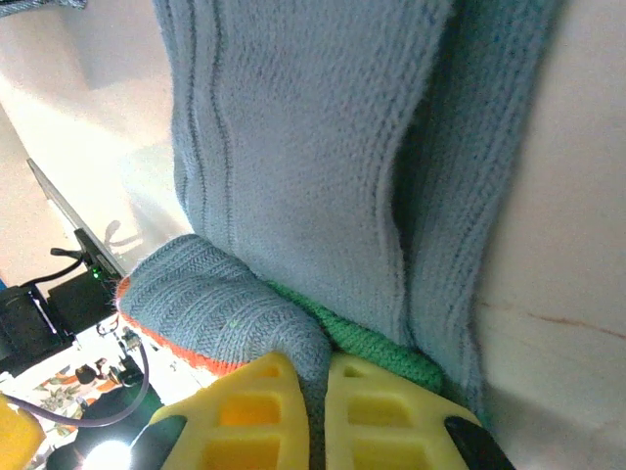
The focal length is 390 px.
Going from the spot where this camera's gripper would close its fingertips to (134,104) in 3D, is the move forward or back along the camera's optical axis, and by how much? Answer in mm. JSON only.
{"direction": "forward", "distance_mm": 52}

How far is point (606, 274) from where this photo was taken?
0.05m

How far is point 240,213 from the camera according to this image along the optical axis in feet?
0.30

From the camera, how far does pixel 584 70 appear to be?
0.135ft

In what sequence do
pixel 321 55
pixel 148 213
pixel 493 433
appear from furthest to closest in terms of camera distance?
pixel 148 213
pixel 493 433
pixel 321 55

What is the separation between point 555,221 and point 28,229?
2.626 ft

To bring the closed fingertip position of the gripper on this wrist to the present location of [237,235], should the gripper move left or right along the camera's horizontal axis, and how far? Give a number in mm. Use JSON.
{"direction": "left", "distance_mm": 20}

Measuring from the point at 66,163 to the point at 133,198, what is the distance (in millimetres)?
177

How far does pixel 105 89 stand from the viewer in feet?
0.54

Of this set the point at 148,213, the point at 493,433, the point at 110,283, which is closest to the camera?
the point at 493,433

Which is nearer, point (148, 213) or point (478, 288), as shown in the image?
point (478, 288)

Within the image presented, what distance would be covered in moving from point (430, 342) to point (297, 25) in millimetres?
60

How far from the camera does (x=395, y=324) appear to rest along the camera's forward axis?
75mm

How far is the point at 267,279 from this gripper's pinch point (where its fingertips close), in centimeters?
2.6

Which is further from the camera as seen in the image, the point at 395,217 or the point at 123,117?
the point at 123,117

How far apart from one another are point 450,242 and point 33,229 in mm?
787

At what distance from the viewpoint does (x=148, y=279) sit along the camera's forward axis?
0.10 metres

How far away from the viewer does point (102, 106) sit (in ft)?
0.58

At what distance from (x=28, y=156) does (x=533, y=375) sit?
0.74 metres

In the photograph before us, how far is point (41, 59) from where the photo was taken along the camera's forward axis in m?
0.22

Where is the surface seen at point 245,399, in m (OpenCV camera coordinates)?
(-0.012, 0.030, 0.071)

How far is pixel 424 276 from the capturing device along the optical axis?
68mm

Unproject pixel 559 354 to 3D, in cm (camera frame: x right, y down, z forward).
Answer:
(3.9, 1.9, 6.0)

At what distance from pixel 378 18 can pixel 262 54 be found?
0.077ft

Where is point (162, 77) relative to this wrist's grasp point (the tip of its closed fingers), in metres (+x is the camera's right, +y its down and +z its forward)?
(-0.047, -0.082, 0.023)

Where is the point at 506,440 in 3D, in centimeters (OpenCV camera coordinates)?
(4.1, 4.3, 7.9)

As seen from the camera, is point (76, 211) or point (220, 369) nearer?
point (220, 369)
